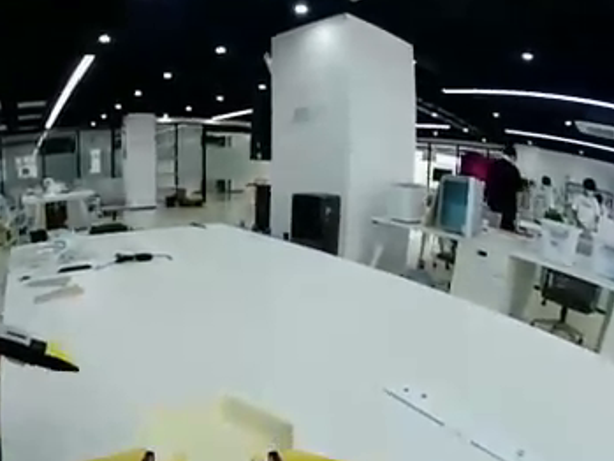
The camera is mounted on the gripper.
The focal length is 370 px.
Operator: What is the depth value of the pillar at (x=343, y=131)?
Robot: roughly 3.1 m
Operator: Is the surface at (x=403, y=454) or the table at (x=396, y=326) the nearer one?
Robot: the surface at (x=403, y=454)
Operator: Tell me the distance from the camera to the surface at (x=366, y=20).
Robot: roughly 3.3 m
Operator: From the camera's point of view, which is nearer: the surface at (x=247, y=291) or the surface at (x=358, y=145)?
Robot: the surface at (x=247, y=291)
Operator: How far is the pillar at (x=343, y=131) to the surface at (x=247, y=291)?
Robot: roughly 2.4 m
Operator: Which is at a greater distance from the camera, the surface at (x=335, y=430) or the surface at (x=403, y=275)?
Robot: the surface at (x=403, y=275)
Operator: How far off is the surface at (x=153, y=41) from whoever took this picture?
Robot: roughly 3.7 m
